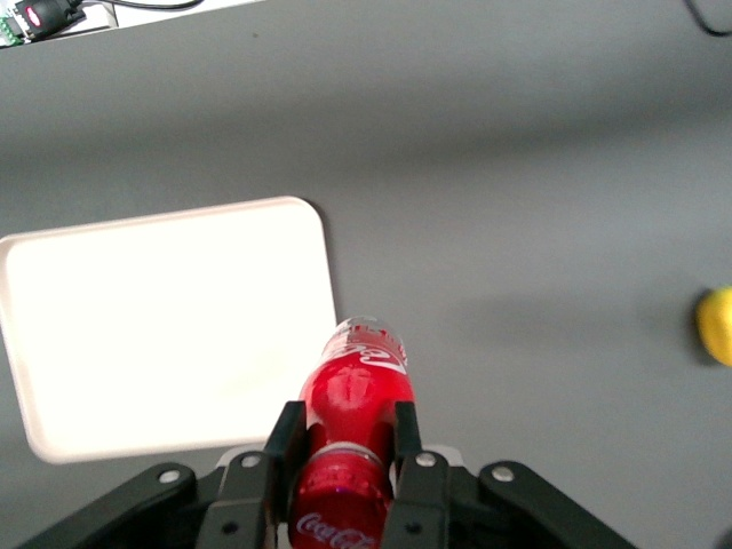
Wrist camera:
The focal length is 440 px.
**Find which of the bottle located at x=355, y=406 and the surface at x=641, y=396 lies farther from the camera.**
The surface at x=641, y=396 lies farther out.

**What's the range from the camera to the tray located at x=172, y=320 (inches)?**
Close to 18.9 in.

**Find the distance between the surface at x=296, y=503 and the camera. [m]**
That's 0.112 m.

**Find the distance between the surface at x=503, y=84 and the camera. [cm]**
Estimated at 44.6 cm.

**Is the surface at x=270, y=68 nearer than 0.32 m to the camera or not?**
Nope.

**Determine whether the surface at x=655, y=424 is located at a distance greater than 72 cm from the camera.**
Nope.

